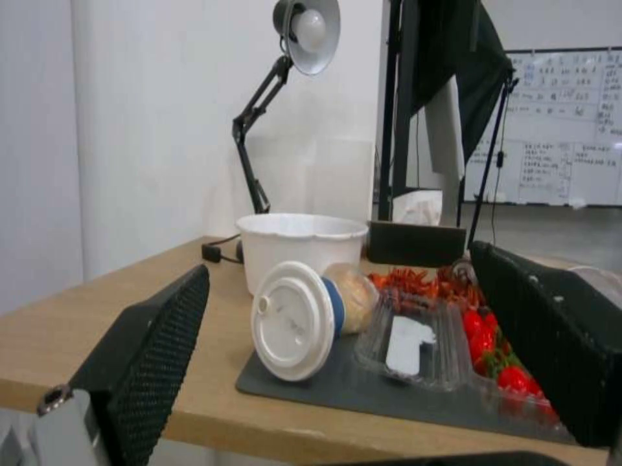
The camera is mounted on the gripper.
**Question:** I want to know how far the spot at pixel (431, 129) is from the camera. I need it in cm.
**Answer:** 151.5 cm.

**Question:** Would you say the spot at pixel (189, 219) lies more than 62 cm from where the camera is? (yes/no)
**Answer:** Yes.

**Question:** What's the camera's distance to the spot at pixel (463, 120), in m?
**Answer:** 1.268 m.

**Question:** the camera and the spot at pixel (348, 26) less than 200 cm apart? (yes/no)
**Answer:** Yes.

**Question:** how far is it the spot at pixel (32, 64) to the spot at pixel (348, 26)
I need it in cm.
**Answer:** 80.4 cm.

